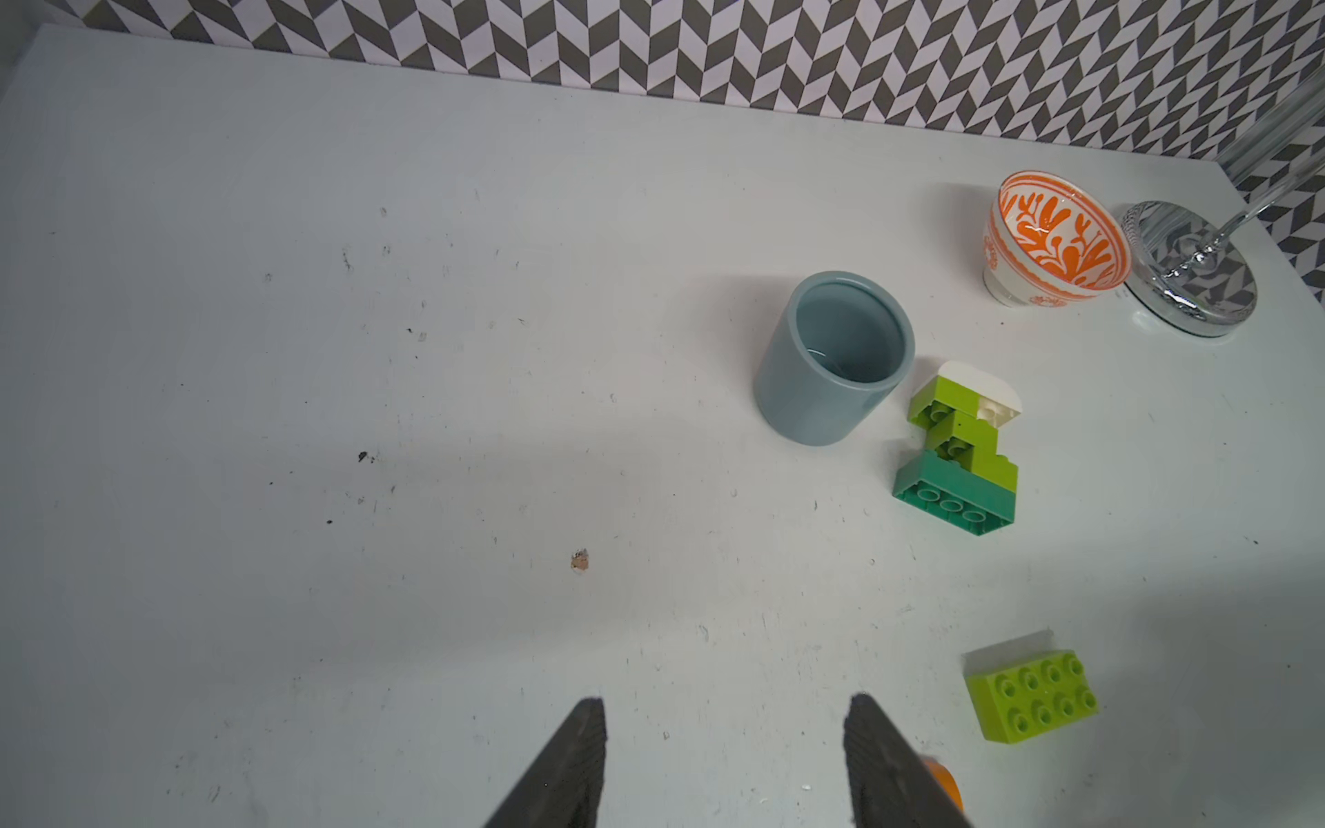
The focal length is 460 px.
If the photo were read like a map with north at the top, which of the lime brick at (1032, 697) or the grey-blue cup would be further north?
the grey-blue cup
Would a negative result for the width of the patterned orange-and-white bowl at (1056, 245) minus the width of the lime brick at (1032, 697) indicate a calculation mistake?
yes
When packing a bag, which of the lime brick at (1032, 697) or the patterned orange-and-white bowl at (1056, 245) is the bulkier item to fit in?
the patterned orange-and-white bowl
If the two vertical halves of the frame changed places, would the patterned orange-and-white bowl at (1056, 245) be found to the right of the centre line?
no
